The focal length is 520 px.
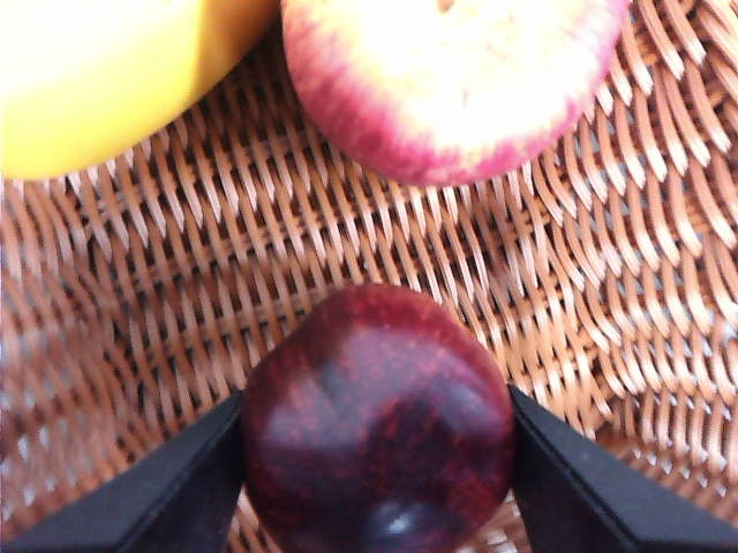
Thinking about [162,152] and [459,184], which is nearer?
[459,184]

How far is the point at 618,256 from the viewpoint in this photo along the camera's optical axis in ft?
0.48

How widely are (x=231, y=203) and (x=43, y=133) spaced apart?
0.188 feet

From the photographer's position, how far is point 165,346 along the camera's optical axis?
15.0 centimetres

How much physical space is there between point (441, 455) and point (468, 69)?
0.07 m

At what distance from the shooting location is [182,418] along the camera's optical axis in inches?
5.91

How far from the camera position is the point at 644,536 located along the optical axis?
6.8cm

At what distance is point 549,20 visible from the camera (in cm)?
9.0

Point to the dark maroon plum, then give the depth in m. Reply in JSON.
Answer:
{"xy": [375, 426], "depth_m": 0.091}

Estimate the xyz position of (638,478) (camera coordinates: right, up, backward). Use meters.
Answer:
(0.040, -0.031, -0.081)

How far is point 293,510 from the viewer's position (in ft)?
0.30

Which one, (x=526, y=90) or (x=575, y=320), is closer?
(x=526, y=90)

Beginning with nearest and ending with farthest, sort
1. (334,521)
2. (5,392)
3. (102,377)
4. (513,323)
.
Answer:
1. (334,521)
2. (5,392)
3. (102,377)
4. (513,323)

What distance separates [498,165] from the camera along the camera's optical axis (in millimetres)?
102

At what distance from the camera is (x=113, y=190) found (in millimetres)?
148

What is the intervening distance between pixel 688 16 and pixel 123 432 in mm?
168

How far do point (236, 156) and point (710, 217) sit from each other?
12.3 cm

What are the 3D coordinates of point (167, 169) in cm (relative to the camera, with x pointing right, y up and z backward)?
(-5.9, 3.0, -14.9)
